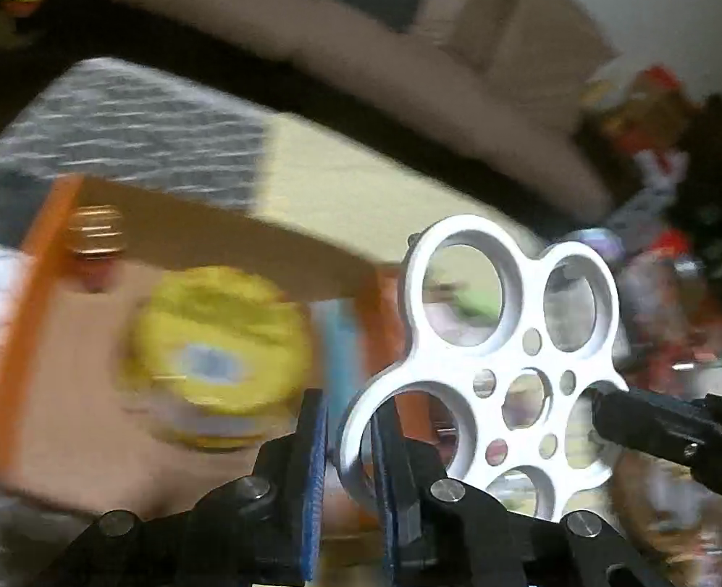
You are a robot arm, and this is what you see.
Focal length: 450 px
Measured from the camera, is the spot at (696, 180) farther than the spot at (17, 430)? Yes or no? -> yes
Does the spot at (389, 231) fall at a range of less than 0.95 m from the camera? Yes or no? -> yes
Which is closer to the camera if you compare the spot at (630, 306) and the spot at (196, 399)? -> the spot at (196, 399)
What is the distance between the camera and the spot at (71, 80)? -> approx. 0.454 m
Estimate the camera's range to the spot at (163, 483). -> approx. 0.297 m
